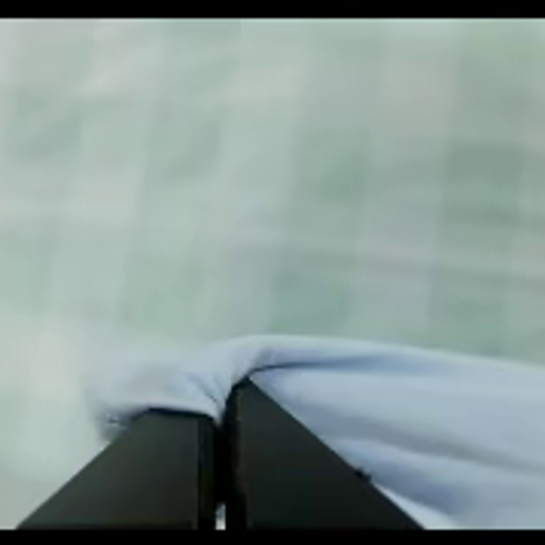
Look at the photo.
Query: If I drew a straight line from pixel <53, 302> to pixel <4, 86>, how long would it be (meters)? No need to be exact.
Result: Approximately 0.12m.
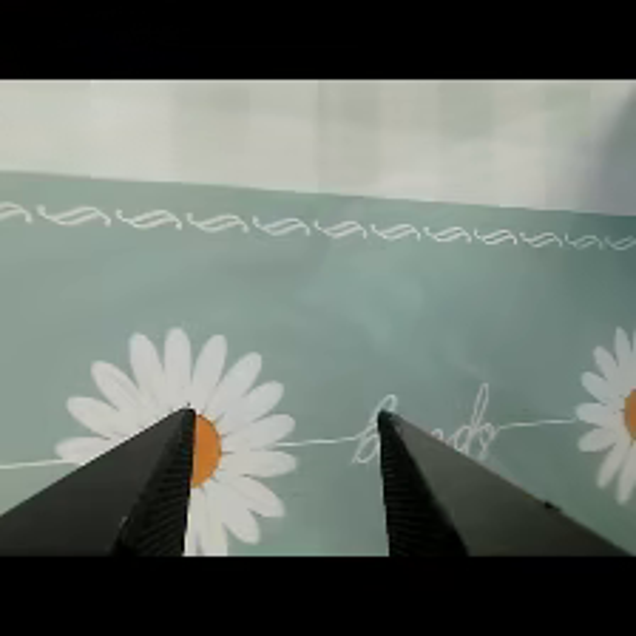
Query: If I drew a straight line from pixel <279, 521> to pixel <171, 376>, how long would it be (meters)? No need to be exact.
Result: Approximately 0.10m.
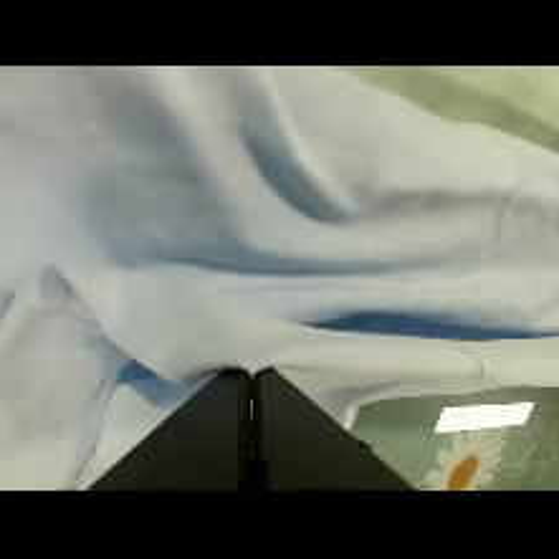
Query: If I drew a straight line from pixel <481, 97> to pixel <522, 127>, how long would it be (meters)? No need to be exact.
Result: Approximately 0.05m.
